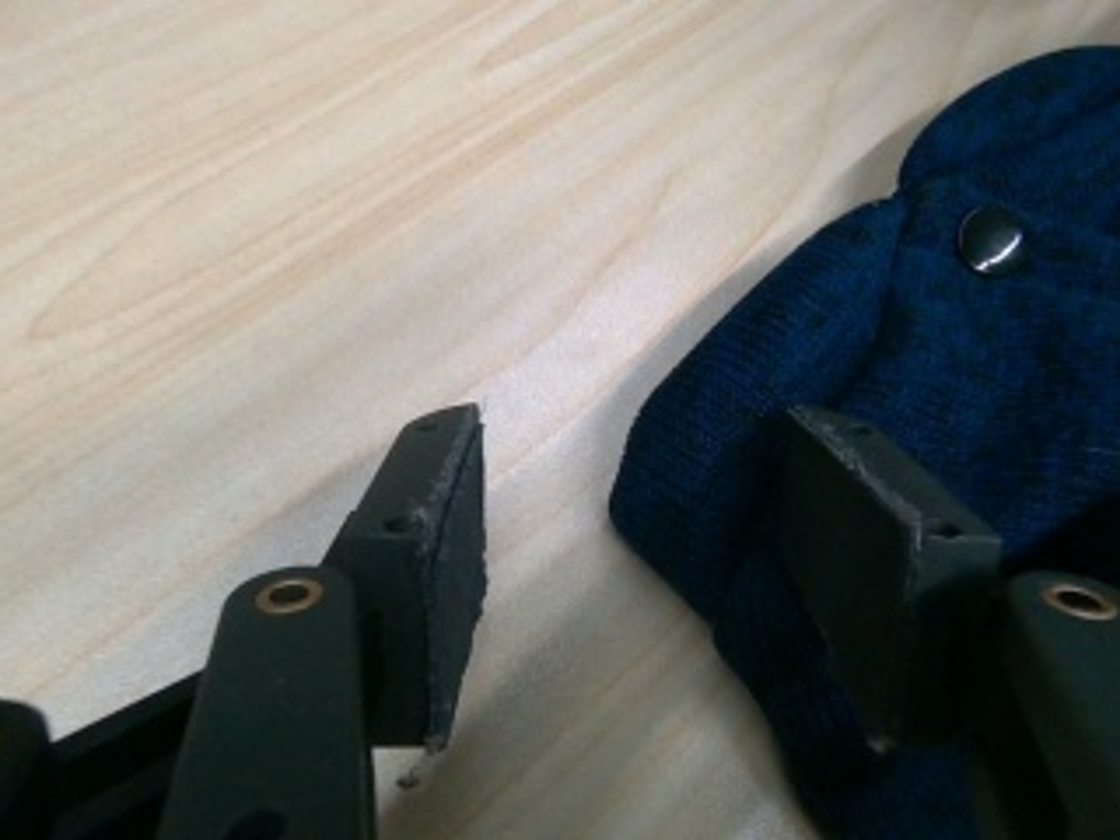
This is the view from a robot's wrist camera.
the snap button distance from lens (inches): 5.0
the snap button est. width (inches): 0.4
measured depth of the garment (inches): 4.2
